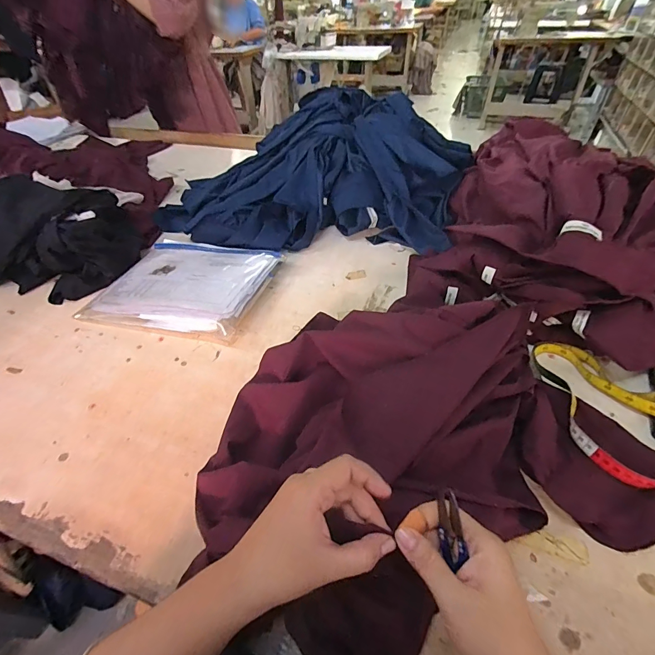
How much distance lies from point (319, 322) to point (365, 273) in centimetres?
20.5

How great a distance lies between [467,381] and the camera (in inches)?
15.67

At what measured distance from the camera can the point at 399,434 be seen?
0.380 metres

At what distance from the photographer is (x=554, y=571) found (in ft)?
1.176

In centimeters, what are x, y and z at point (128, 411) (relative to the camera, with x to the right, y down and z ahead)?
(-28.0, 11.8, 50.5)

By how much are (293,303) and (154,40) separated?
1.273 m

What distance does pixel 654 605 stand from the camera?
33.7 centimetres

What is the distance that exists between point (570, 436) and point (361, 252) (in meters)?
0.506

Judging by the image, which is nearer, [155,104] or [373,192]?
[373,192]

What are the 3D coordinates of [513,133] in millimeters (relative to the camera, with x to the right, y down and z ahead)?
(424, -442, 835)

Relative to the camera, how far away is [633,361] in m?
0.487

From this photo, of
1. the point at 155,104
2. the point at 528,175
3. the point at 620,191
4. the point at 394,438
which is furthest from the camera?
the point at 155,104

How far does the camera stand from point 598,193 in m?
0.549

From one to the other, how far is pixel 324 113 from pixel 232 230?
386 millimetres

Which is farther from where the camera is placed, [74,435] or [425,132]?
[425,132]

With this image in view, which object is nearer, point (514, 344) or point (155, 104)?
point (514, 344)

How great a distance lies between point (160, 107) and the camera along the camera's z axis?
153.5 centimetres

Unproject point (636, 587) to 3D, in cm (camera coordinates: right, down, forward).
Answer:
(29.0, 24.5, 34.8)

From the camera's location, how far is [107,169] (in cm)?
99.3

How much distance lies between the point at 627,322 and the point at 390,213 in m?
0.459

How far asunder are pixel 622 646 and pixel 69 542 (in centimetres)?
53.7

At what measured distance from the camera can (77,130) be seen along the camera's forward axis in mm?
1405

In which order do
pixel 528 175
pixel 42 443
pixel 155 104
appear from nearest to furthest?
pixel 42 443
pixel 528 175
pixel 155 104
